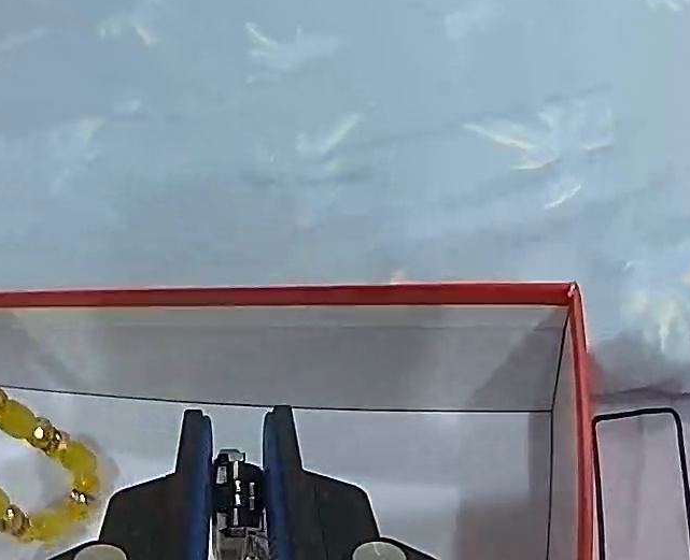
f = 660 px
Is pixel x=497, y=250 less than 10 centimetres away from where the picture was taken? no
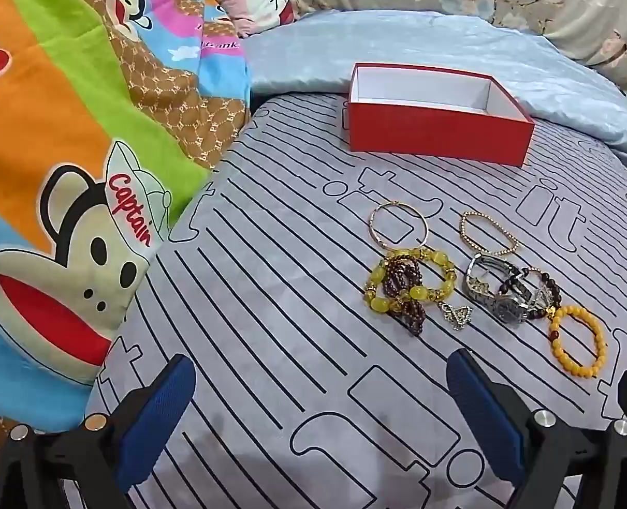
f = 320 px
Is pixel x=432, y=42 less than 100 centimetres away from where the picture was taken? yes
